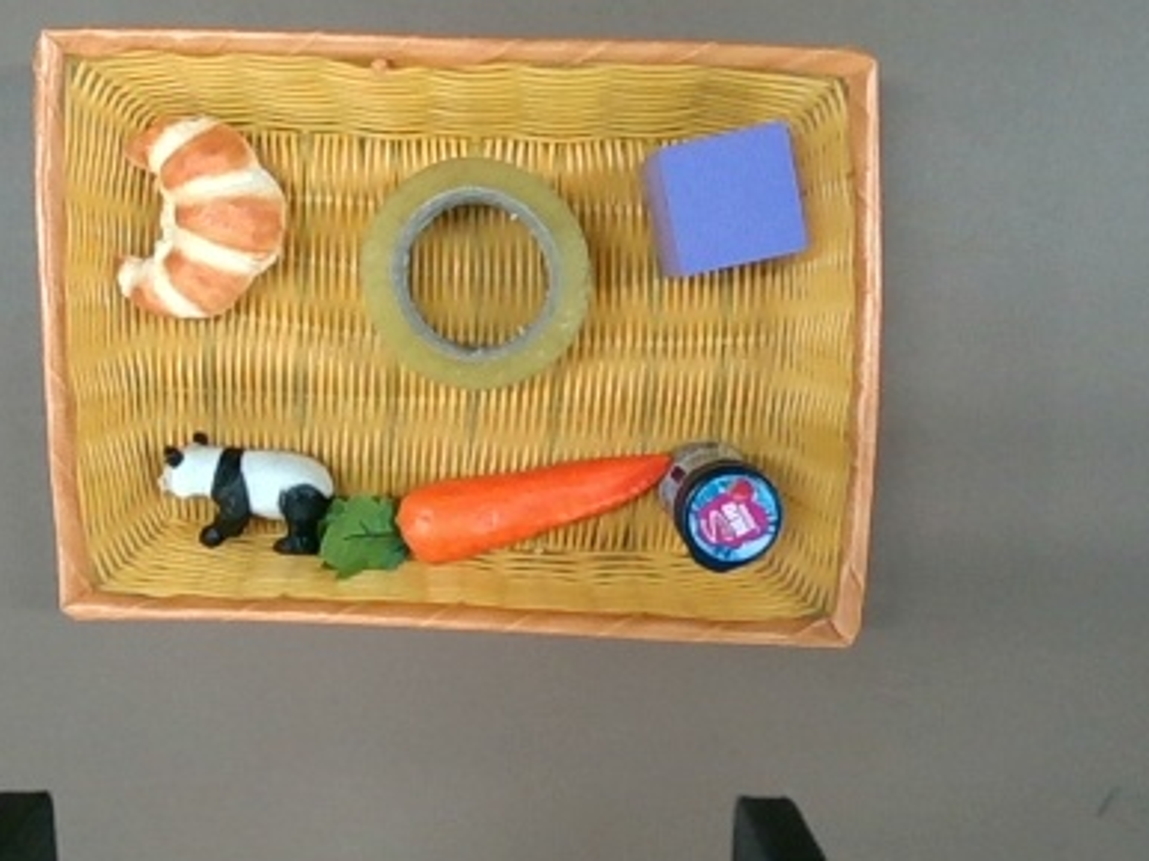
Input: Asked to hand over the left-hand one of the two as seen in the picture, which would you give, the toy panda or the tape?
Output: the toy panda
Input: If only a small patch of counter is free, is the tape the better one to put there rather than the basket located at [758, 357]?
Output: yes
Input: If a claw at its widest opening fit the tape with no room to spare, could it pick up the basket located at [758, 357]?
Output: no
Input: Reading the photo as a north-up map, which of the toy panda or the tape would you reach first when walking in from its northern edge?
Output: the tape
Input: Which side of the toy panda is the midpoint between the toy panda and the tape, left or right?
Output: right
